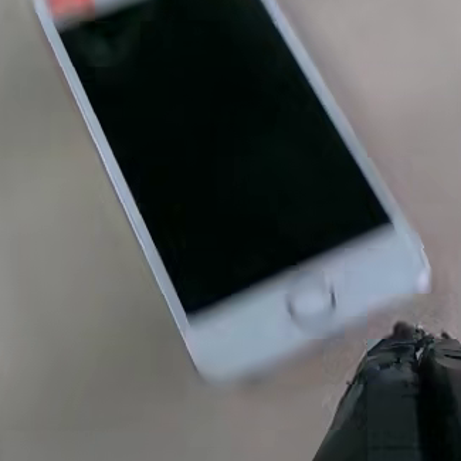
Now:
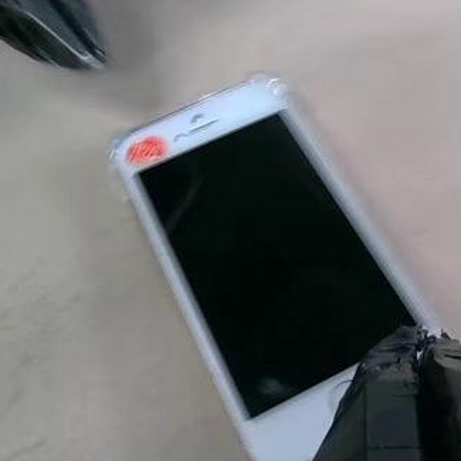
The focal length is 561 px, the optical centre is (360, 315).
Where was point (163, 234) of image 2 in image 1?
[86, 94]
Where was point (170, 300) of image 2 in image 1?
[97, 166]
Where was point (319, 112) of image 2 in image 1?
out of view
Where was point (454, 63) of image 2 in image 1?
out of view
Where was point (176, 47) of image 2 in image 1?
out of view
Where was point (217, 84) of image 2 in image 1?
out of view
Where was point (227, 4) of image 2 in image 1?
out of view
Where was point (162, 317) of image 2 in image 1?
[88, 184]
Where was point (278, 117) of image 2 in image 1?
out of view
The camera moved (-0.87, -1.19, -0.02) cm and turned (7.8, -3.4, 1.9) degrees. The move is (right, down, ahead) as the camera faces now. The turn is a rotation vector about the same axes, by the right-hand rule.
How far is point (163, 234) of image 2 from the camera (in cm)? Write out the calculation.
Match in image 1: (86, 94)
Lens distortion: small
With the camera's turn undone = (86, 94) rotated by (-7.8, 3.4, -1.9) degrees = (131, 191)
Disparity in y = 191 - 234 = -43 px
Pixels from centre = 191 - 315 = -124 px
Depth = (focal length * move down - pixels from centre * move ahead) / disparity = (561 * (-1.19) - (-124) * (-0.02)) / (-43) = (-667.59 - 2.48) / (-43) = -670.07 / (-43) = 15.6 cm
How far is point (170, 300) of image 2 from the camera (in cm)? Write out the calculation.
Match in image 1: (97, 166)
Lens distortion: small
With the camera's turn undone = (97, 166) rotated by (-7.8, 3.4, -1.9) degrees = (139, 256)
Disparity in y = 256 - 300 = -44 px
Pixels from centre = 256 - 315 = -59 px
Depth = (focal length * move down - pixels from centre * move ahead) / disparity = (561 * (-1.19) - (-59) * (-0.02)) / (-44) = (-667.59 - 1.18) / (-44) = -668.77 / (-44) = 15.2 cm
